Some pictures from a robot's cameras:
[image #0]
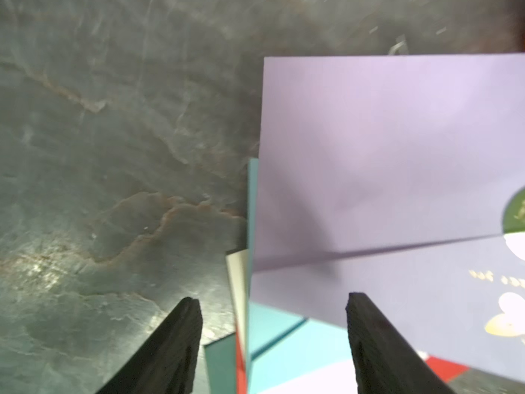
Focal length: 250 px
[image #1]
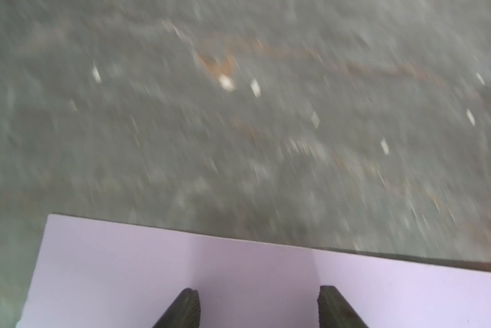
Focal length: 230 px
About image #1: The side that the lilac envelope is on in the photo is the left.
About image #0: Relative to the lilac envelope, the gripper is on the left.
